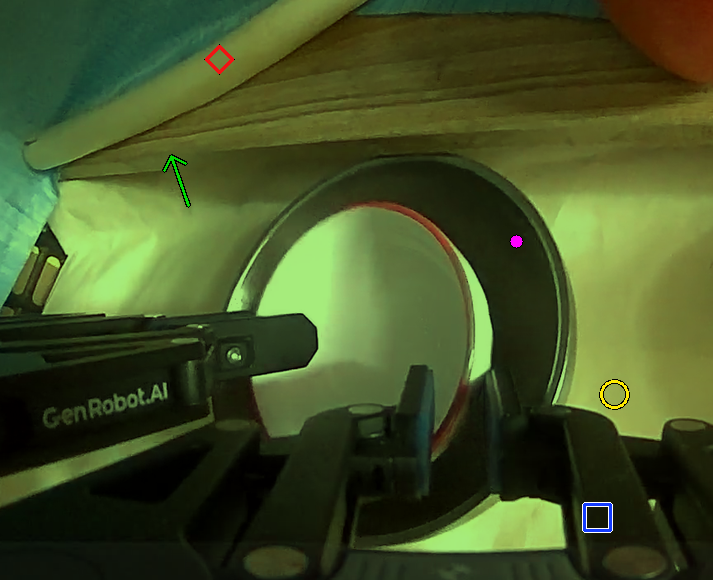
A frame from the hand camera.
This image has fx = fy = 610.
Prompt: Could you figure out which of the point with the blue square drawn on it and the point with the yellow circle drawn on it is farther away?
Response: The point with the yellow circle drawn on it

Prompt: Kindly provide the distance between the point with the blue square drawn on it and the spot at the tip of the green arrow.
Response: 10 inches

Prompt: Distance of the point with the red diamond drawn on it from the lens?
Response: 9 inches

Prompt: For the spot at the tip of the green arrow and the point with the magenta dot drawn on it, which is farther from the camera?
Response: The spot at the tip of the green arrow

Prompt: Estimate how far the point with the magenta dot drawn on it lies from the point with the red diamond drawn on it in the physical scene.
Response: 6 inches

